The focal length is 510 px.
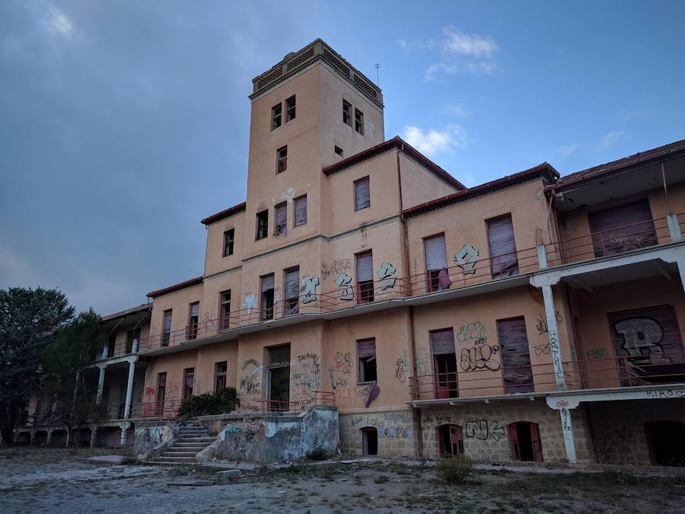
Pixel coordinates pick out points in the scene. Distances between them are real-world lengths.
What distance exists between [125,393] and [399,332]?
886 inches

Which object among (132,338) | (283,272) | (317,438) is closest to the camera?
(317,438)

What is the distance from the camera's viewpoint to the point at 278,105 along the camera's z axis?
87.1 ft

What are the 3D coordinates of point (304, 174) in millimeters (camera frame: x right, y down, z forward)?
(-1740, -3795, 23578)

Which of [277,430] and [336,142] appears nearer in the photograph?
[277,430]

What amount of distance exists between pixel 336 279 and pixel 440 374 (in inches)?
245

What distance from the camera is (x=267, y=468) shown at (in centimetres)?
1420

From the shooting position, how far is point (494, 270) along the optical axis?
57.8ft

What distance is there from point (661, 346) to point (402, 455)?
29.0 ft

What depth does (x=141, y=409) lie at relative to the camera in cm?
3027

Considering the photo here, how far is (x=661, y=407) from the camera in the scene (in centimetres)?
1459

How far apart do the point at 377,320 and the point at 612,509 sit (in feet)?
39.8

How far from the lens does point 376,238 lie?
20.6 metres

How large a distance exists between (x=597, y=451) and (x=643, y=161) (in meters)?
8.53

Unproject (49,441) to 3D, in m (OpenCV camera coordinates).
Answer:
(-17.84, 11.20, 31.05)

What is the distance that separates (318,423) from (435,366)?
463cm

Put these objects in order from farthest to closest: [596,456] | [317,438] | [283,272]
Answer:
1. [283,272]
2. [317,438]
3. [596,456]

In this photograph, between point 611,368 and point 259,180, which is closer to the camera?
point 611,368

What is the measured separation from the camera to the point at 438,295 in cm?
1786

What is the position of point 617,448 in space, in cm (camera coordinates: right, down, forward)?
(817, 569, 1516)

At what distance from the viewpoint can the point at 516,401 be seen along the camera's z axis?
15711 millimetres

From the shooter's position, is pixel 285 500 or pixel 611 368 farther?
pixel 611 368

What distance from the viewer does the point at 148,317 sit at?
108 feet
